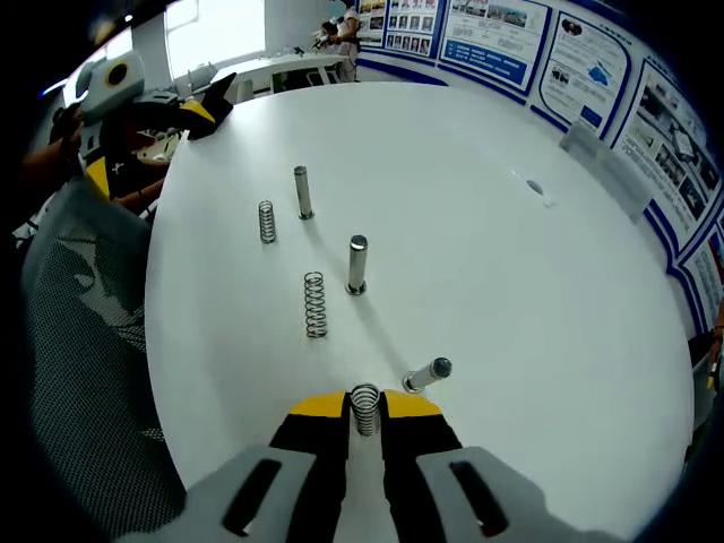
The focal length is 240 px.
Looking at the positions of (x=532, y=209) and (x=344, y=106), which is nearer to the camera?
(x=532, y=209)

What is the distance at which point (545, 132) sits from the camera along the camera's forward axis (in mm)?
1295

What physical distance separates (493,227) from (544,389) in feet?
0.633

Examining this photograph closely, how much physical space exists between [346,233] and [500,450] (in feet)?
0.798

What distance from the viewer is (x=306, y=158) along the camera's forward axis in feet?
1.006

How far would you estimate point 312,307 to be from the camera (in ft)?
0.618

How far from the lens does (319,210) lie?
0.248 metres

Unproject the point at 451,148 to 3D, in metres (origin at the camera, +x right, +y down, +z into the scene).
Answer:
(0.153, -0.232, 0.363)

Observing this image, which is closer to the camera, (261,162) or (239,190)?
(239,190)

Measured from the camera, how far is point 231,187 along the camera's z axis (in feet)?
0.880

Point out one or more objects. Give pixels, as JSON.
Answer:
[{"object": "spring", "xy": [364, 410]}]

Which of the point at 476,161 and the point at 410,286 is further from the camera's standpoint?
the point at 476,161

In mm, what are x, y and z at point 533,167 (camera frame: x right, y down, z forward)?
(364, -241, 386)

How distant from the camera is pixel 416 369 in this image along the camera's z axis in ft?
0.548

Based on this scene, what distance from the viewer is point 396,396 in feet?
0.315

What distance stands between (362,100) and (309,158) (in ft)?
1.149

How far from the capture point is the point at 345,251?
220 mm

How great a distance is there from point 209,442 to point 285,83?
286.0 centimetres
